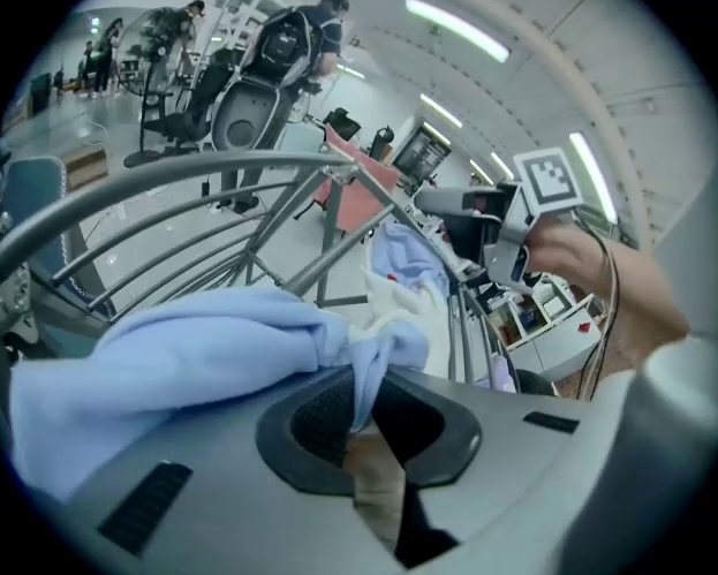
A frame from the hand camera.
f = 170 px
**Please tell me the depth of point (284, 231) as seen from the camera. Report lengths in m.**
1.368 m

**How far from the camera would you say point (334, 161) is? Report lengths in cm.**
26.1 cm

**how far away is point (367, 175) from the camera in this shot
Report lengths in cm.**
28.3 cm

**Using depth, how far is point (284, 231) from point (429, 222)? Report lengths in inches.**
90.0 in

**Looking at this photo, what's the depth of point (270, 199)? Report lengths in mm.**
1476 mm

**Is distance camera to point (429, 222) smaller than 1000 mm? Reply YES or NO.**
NO

